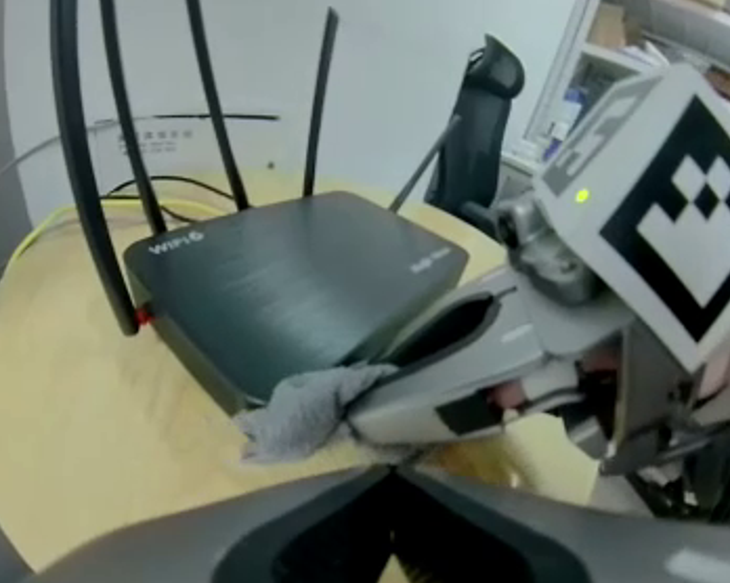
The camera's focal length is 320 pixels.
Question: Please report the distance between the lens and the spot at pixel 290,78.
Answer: 469 millimeters

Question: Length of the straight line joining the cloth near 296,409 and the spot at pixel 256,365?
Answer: 28 millimeters

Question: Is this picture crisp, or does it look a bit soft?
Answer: A bit soft and blurry

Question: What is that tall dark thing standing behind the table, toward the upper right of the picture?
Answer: It is a black office chair with a headrest.

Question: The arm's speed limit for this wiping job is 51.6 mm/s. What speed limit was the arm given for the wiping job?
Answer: 51.6 mm/s

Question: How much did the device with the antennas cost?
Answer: Can't tell from the photo

